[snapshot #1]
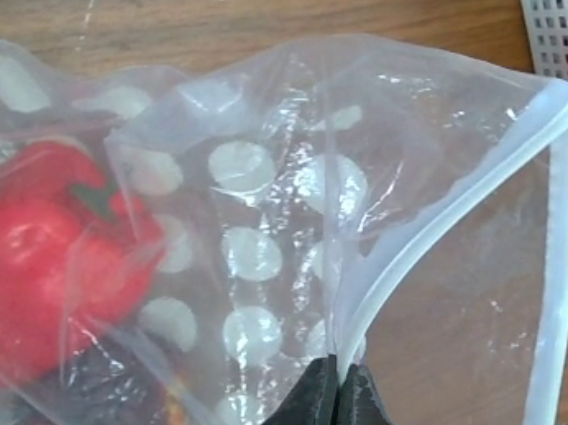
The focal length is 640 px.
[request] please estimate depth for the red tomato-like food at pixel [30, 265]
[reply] 26.4 centimeters
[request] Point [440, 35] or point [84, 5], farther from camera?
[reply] Point [440, 35]
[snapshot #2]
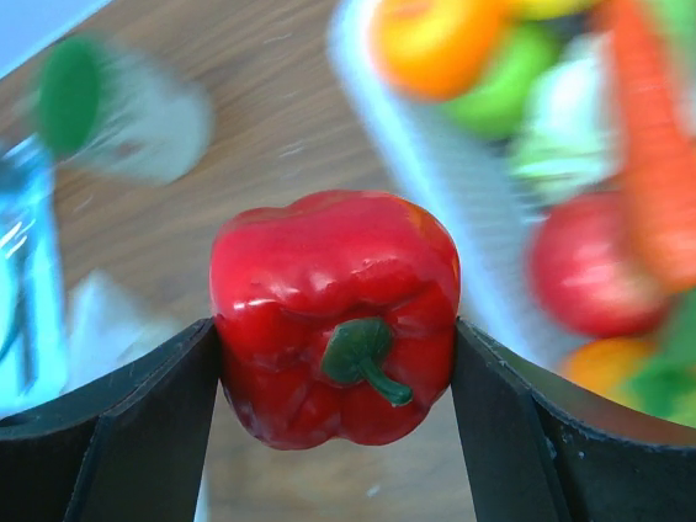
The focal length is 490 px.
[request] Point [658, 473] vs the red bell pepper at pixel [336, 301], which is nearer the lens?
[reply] Point [658, 473]
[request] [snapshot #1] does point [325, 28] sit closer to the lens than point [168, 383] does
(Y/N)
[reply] N
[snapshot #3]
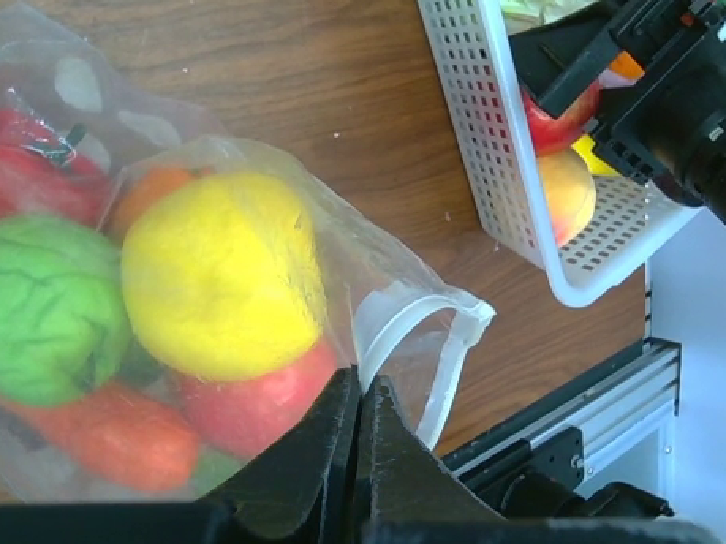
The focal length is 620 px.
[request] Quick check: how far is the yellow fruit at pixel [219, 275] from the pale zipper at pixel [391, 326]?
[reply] 11.7 centimeters
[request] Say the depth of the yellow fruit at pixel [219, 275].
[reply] 23.6 centimeters
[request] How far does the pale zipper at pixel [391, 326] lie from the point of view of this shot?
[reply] 13.6 centimeters
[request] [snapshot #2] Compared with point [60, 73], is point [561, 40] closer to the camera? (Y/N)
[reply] Y
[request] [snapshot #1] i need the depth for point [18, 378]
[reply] 27.9 centimeters
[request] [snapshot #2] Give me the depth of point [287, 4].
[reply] 43.7 centimeters
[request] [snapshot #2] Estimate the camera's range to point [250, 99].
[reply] 44.9 centimeters
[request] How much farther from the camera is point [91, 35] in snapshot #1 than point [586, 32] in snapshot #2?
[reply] 4.9 centimeters
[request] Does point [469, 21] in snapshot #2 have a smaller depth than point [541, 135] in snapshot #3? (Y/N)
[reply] Y
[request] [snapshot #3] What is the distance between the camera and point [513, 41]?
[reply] 37.8 centimeters
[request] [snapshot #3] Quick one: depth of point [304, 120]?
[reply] 40.1 centimeters
